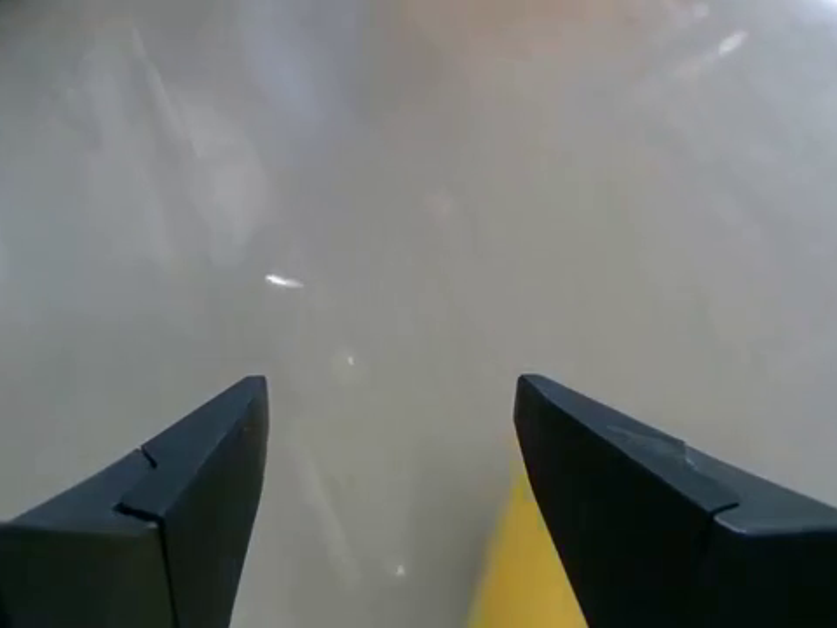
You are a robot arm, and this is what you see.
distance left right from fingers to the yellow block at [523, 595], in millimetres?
right 42 mm
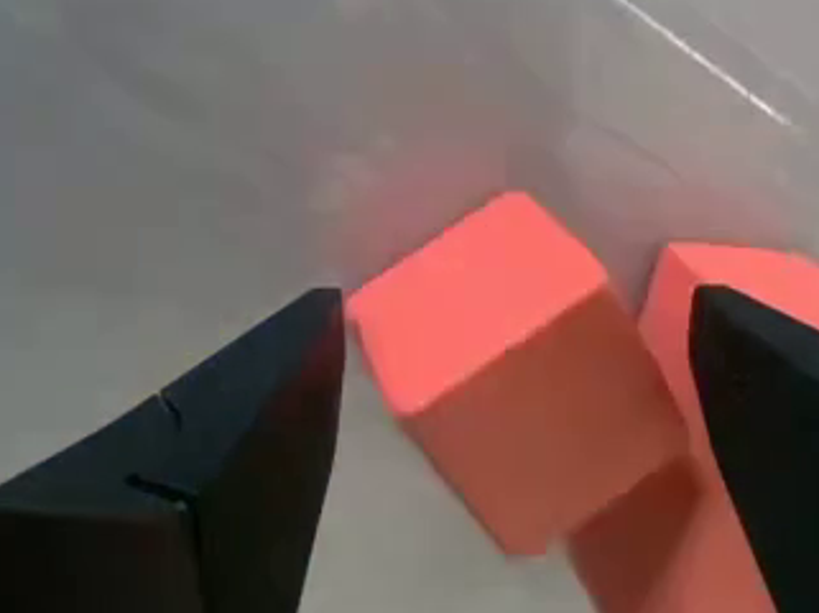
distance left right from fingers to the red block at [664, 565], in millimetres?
right 19 mm
